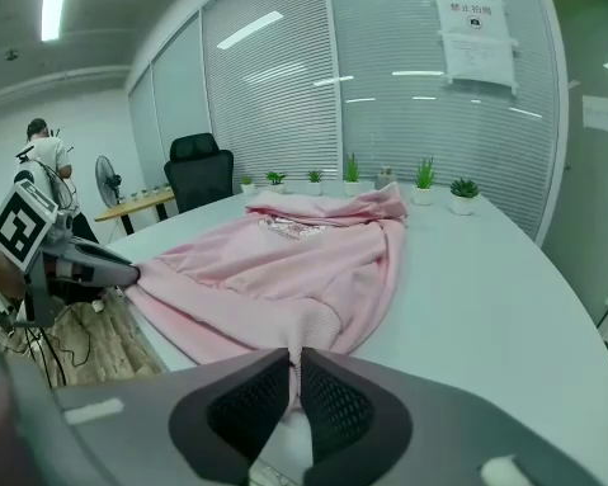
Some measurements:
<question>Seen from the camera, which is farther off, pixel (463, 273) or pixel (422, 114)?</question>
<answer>pixel (422, 114)</answer>
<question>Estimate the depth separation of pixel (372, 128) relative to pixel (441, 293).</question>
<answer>68.6 cm</answer>
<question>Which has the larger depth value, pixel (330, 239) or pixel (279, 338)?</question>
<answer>pixel (330, 239)</answer>
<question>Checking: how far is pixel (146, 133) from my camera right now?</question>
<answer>200.2 cm</answer>
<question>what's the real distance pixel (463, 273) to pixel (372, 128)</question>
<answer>91.1 cm</answer>
